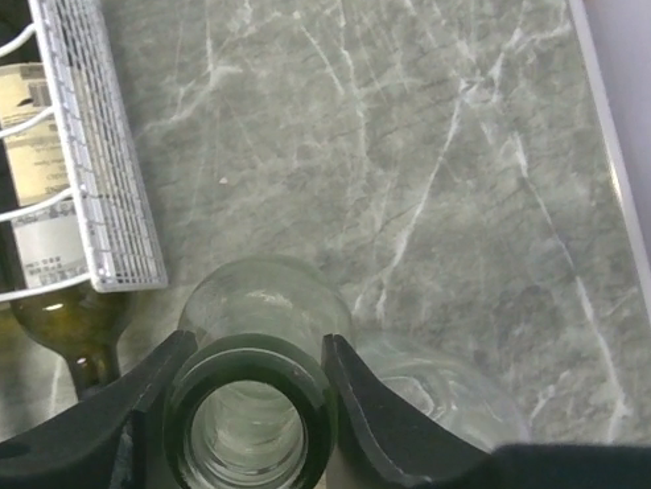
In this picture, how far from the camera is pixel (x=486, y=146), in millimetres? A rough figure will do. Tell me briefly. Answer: The distance between the lens and pixel (x=486, y=146) is 415 millimetres.
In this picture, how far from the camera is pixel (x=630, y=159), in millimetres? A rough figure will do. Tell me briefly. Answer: The distance between the lens and pixel (x=630, y=159) is 439 millimetres.
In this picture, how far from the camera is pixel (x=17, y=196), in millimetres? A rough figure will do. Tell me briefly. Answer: The distance between the lens and pixel (x=17, y=196) is 301 millimetres.
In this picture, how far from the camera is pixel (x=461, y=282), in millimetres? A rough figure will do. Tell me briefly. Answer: The distance between the lens and pixel (x=461, y=282) is 407 millimetres.
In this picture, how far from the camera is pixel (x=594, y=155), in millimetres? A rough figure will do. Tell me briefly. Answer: The distance between the lens and pixel (x=594, y=155) is 423 millimetres.
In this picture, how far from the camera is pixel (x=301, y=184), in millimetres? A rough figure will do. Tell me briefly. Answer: The distance between the lens and pixel (x=301, y=184) is 400 millimetres.
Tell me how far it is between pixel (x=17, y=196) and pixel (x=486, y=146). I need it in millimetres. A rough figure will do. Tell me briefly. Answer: As the crow flies, pixel (x=17, y=196) to pixel (x=486, y=146) is 305 millimetres.
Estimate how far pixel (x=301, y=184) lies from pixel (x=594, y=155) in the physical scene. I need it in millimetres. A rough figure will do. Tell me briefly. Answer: Measured point to point, pixel (x=594, y=155) and pixel (x=301, y=184) are 209 millimetres apart.
